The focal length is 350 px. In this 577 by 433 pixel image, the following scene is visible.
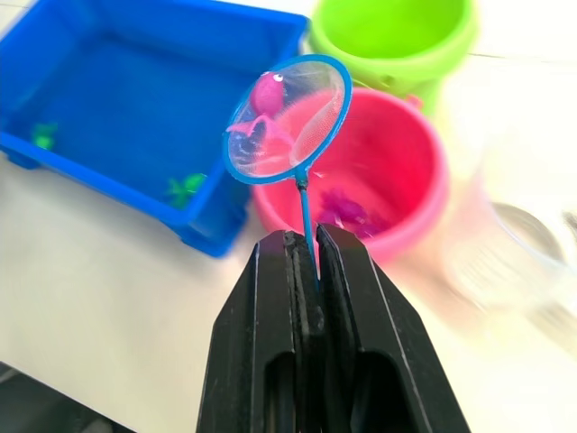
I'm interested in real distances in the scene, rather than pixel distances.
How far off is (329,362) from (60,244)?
1.088 feet

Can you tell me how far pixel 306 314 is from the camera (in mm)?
64

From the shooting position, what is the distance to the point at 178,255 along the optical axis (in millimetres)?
294

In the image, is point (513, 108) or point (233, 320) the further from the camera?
point (513, 108)

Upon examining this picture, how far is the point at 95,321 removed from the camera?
10.98 inches

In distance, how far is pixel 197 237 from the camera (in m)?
0.251

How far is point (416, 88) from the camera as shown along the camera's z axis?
24.3 cm

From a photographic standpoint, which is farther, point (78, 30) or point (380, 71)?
point (78, 30)

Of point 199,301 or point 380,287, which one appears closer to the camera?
point 380,287

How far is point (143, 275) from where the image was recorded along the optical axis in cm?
29.1

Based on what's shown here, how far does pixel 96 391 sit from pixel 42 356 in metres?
0.059

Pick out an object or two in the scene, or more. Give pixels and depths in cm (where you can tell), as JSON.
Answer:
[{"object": "net", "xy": [286, 118]}, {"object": "pink fish", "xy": [268, 95], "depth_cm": 18.1}, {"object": "pink bucket", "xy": [397, 171]}]

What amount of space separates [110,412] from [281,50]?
0.301 metres

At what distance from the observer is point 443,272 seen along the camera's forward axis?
9.97 inches

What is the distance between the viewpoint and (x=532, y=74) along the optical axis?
0.316 meters

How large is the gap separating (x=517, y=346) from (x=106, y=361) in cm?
29.0

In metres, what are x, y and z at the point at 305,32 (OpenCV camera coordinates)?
(0.013, -0.139, 0.269)

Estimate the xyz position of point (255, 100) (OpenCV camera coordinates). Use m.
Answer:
(-0.017, -0.059, 0.183)
